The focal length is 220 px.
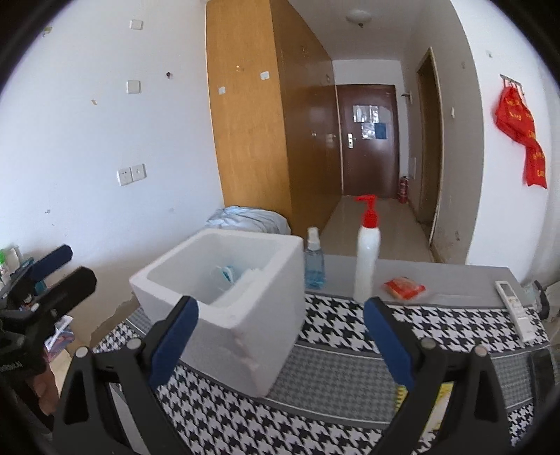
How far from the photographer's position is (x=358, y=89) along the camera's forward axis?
278.8 cm

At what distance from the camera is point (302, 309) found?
1.068 feet

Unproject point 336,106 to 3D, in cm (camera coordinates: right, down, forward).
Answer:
(93.7, -220.0, 299.7)

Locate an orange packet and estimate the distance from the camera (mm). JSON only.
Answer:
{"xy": [404, 287], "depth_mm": 361}

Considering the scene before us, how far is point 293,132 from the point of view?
139.8 cm

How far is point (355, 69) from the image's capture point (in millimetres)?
2626

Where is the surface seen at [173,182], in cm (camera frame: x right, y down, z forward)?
(-67.6, -35.7, 120.9)

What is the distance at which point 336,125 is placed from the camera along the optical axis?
9.887 feet

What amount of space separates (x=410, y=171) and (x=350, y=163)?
106.8 centimetres

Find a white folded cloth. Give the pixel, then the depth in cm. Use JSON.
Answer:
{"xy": [250, 220], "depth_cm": 144.6}

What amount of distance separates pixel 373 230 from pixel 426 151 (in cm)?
250.3

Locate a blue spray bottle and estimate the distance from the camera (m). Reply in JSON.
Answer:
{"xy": [314, 259], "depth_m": 0.412}

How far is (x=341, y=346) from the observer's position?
11.68 inches

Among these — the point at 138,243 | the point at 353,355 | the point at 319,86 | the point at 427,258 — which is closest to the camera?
the point at 353,355

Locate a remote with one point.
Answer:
(514,309)

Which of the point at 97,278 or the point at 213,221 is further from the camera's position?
the point at 213,221

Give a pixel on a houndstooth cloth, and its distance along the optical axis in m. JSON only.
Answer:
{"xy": [336, 371], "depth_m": 0.256}

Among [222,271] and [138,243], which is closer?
[222,271]

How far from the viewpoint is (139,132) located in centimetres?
90.4

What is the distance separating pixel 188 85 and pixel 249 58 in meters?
0.463

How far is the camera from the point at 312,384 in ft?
0.793

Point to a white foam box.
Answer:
(227, 308)

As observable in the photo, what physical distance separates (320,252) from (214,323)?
0.935 ft
